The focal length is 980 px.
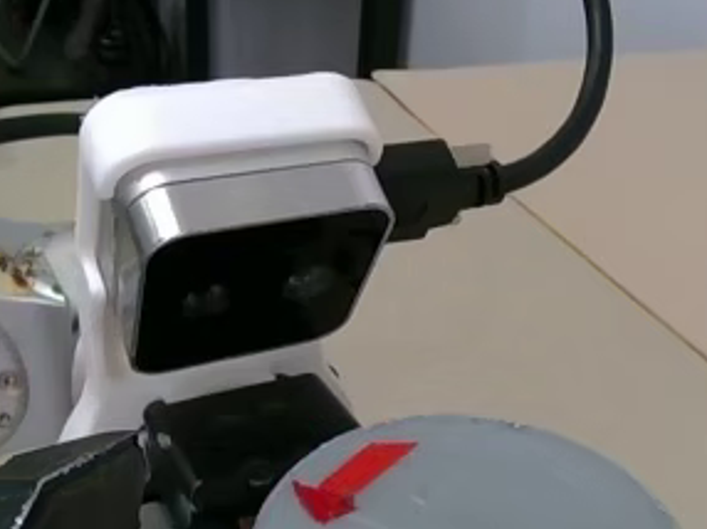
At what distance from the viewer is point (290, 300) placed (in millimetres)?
170

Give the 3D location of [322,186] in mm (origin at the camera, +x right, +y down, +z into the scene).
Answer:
(-5, -12, 154)

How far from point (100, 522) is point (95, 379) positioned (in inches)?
4.06

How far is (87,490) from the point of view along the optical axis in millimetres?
81

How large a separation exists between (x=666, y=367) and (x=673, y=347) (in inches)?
0.70

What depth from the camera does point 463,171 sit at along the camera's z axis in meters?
0.184

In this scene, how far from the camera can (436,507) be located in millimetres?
109

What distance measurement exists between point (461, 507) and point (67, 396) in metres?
0.153

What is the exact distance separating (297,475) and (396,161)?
78 mm

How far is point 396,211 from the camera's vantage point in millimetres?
181

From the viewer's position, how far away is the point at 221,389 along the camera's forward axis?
0.622ft

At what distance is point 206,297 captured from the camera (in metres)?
0.160

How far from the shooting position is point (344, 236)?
0.158 meters

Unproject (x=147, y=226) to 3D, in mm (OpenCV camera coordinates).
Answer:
(-30, -5, 146)

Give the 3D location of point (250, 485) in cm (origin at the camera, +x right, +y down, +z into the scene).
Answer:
(-1.8, 3.8, 16.6)

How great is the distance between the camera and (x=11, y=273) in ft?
0.765

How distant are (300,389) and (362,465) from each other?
0.078m
